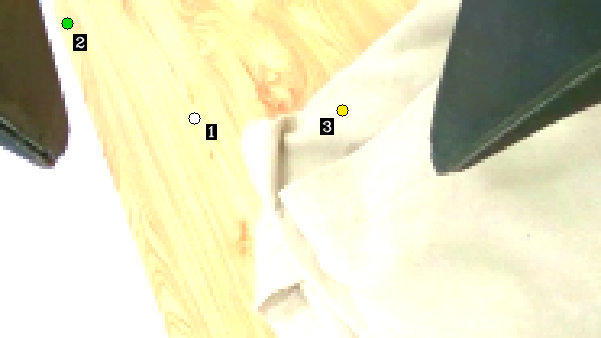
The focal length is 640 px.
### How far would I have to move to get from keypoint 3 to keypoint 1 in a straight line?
0.140 meters.

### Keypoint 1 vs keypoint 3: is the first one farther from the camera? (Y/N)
Y.

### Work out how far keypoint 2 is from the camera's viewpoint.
0.567 meters.

